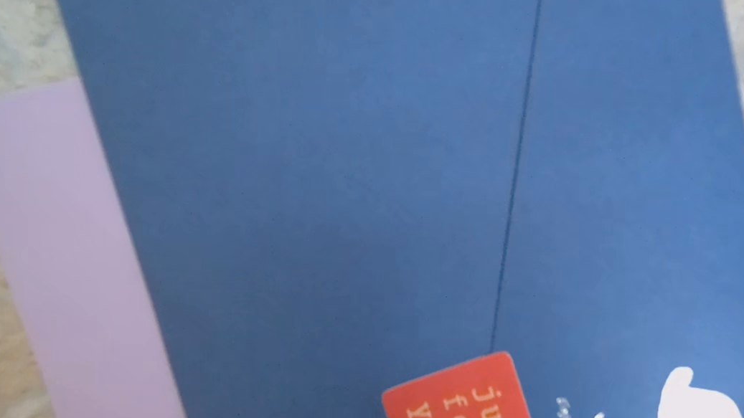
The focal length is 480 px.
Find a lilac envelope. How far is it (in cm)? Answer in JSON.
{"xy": [27, 135], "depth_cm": 8.1}
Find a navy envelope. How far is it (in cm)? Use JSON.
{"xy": [395, 16], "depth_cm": 8.4}
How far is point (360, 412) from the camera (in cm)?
8.9
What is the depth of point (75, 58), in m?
0.080
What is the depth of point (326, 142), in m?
0.085
